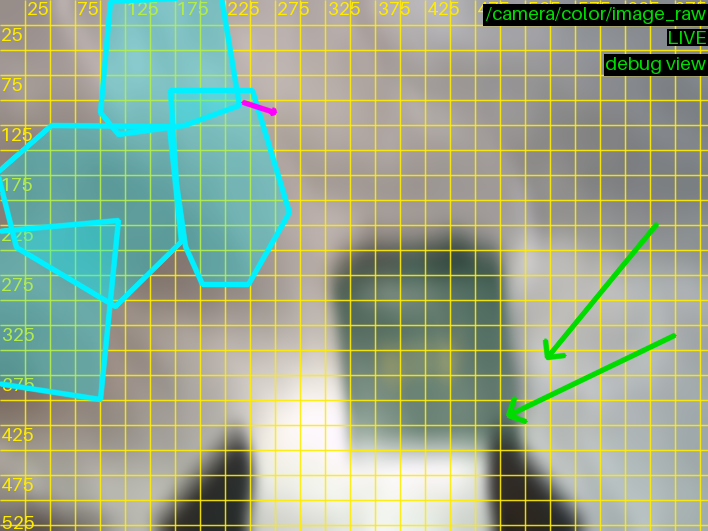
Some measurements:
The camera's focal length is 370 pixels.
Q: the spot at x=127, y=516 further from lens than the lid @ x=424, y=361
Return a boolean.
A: True
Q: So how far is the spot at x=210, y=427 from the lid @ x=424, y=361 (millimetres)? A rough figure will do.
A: 136
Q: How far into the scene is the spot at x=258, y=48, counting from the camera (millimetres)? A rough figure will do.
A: 213
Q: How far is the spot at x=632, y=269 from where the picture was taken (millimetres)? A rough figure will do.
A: 185
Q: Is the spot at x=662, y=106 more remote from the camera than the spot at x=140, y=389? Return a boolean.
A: False
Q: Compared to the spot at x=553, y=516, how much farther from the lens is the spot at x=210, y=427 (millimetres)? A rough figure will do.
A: 164
